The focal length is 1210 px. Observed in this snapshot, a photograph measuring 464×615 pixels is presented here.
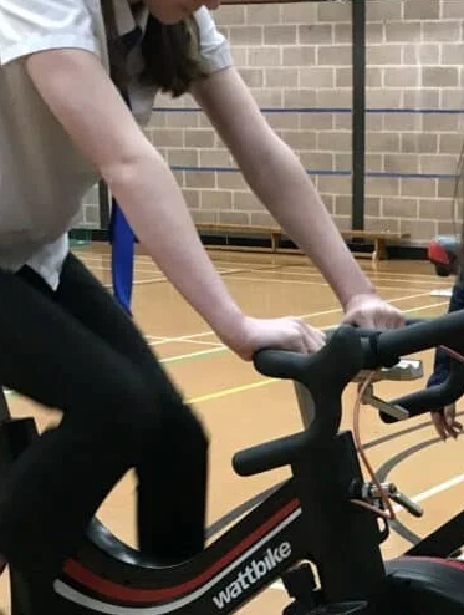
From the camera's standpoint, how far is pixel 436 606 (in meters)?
1.62

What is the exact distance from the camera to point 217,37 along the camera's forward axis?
1.94 m

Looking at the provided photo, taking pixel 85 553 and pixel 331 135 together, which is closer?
pixel 85 553

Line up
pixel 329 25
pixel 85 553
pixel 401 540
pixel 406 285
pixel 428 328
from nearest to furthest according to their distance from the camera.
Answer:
1. pixel 428 328
2. pixel 85 553
3. pixel 401 540
4. pixel 406 285
5. pixel 329 25

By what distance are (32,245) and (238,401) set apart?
3.71 m

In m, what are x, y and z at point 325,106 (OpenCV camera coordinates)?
(0.89, -1.89, 11.52)

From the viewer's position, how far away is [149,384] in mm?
1842

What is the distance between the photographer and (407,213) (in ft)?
36.9

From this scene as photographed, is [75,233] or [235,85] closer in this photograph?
[235,85]

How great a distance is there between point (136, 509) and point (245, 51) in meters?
10.2

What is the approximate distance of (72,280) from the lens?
2.00 meters

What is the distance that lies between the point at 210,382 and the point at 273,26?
643cm

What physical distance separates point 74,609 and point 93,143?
0.78 m

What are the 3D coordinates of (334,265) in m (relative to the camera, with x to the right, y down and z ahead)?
(0.16, -0.06, 1.84)

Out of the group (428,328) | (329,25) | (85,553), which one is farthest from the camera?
(329,25)

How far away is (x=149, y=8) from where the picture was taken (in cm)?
172

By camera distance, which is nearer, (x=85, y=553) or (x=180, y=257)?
(x=180, y=257)

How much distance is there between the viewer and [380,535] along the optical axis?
1669mm

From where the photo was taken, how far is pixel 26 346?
169 cm

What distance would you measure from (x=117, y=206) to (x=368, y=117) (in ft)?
32.3

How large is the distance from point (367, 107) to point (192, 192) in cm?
201

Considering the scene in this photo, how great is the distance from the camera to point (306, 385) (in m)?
1.56

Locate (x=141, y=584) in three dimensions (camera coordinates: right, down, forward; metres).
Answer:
(-0.14, 0.43, 1.86)
